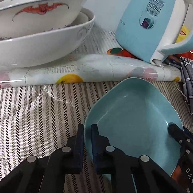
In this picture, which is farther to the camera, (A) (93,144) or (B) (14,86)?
(B) (14,86)

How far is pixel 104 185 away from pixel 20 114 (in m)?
0.137

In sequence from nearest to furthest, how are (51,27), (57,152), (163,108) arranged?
1. (57,152)
2. (51,27)
3. (163,108)

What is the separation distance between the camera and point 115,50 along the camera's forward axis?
0.230m

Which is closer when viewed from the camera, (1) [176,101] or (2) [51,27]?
(2) [51,27]

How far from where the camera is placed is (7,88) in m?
0.126

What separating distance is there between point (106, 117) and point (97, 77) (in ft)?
0.188

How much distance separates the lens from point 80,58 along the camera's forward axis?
0.168 m

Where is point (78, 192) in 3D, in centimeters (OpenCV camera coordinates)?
(-1.8, 11.0, 9.3)

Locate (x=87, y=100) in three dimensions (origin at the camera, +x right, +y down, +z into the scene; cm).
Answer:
(-1.2, 0.6, 15.3)

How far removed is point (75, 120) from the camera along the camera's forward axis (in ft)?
0.445

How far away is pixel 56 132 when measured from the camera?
12.2 centimetres

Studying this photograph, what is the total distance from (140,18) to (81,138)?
22.2 centimetres

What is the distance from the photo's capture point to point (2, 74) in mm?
115

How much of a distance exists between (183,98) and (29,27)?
1.104 feet

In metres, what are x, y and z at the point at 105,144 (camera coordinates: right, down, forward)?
(0.008, 0.040, 0.088)

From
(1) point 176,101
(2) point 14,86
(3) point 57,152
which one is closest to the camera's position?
(3) point 57,152

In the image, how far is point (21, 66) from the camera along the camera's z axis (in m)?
0.117

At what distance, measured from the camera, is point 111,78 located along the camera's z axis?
16.7 cm

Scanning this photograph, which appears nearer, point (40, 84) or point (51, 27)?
point (51, 27)

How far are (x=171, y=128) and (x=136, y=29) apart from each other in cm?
19.0

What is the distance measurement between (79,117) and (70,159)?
0.072m

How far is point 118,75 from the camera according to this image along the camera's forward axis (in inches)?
6.55
